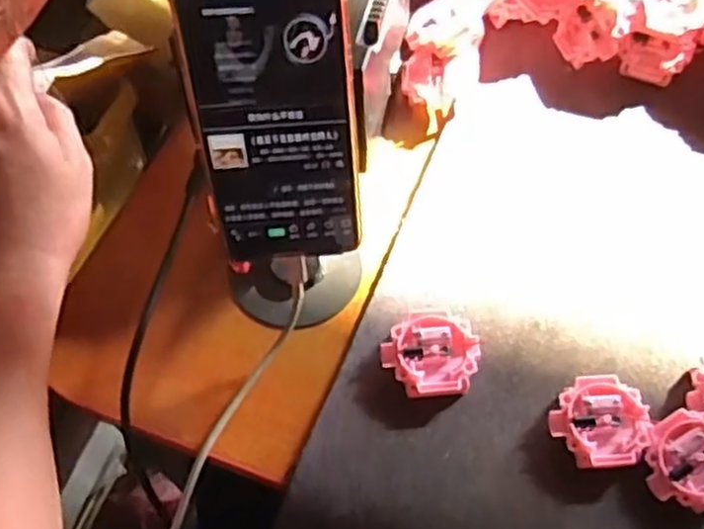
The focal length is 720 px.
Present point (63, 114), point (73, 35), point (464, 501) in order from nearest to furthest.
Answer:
point (464, 501), point (63, 114), point (73, 35)

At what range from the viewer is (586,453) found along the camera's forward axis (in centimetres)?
37.3

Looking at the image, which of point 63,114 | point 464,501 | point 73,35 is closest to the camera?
point 464,501

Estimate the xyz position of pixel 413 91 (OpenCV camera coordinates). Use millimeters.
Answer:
(45, -116, 520)

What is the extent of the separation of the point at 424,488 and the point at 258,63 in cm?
22.6

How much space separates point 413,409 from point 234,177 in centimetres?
15.5

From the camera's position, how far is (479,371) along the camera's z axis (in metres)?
0.411

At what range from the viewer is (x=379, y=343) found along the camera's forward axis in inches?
16.33

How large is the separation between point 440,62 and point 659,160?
168mm

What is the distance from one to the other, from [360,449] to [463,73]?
0.919 ft

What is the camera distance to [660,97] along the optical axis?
53.2 centimetres

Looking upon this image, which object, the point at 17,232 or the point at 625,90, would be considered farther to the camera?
the point at 625,90

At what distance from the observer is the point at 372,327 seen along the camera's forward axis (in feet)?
1.418

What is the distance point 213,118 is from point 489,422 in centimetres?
21.4

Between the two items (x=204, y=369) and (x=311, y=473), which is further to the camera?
(x=204, y=369)

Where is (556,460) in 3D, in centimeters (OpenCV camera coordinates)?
(11.4, 10.8, 38.0)

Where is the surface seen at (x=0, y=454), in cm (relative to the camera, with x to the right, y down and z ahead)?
(-16.0, 8.8, 33.8)

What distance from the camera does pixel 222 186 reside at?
38.2 centimetres

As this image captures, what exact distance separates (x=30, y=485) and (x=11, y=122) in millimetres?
174

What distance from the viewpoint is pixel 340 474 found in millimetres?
384

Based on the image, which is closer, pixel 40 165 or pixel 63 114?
pixel 40 165

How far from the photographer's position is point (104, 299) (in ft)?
1.512

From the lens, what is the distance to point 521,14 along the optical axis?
21.48 inches
